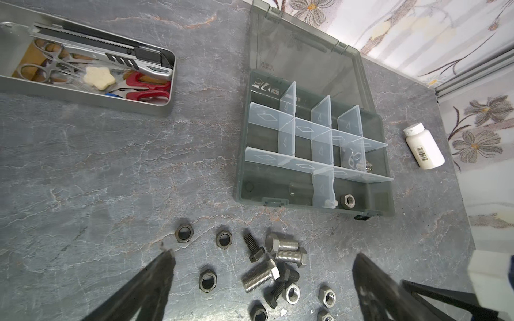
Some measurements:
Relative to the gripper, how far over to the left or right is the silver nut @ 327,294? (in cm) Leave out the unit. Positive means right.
10.7
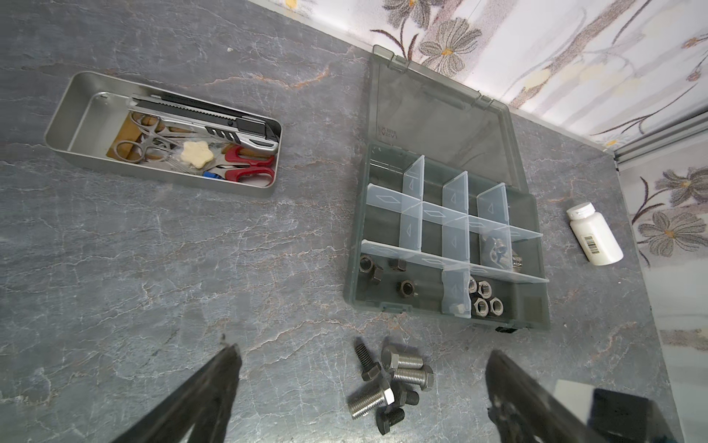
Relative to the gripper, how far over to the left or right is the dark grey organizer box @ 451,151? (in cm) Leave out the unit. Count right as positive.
15.5
